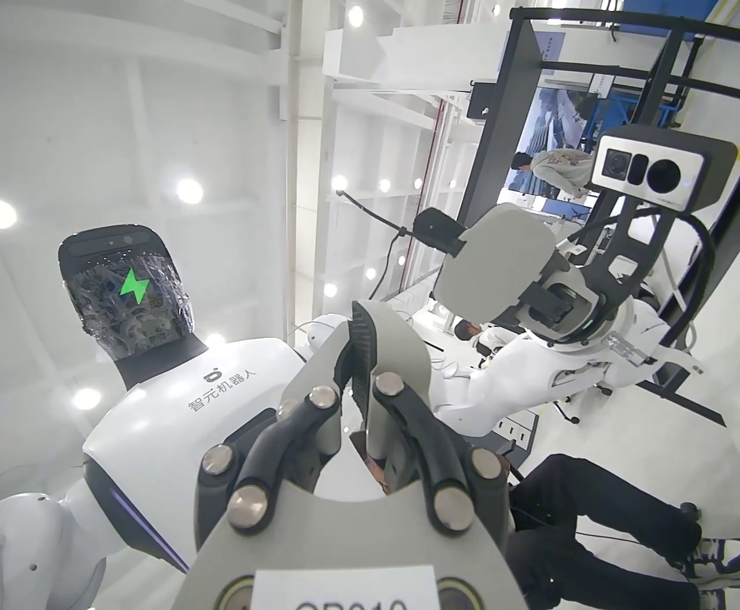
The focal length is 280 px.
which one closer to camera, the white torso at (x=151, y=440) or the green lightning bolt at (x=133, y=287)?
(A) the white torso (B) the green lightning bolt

A

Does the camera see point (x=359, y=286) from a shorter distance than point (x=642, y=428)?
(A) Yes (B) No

B

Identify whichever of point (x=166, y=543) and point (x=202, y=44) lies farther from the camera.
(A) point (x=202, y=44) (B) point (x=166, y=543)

A

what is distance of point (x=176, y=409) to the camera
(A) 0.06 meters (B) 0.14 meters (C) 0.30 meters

C

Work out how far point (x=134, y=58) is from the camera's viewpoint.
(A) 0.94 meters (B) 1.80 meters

B

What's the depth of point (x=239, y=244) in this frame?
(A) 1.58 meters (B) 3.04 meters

B

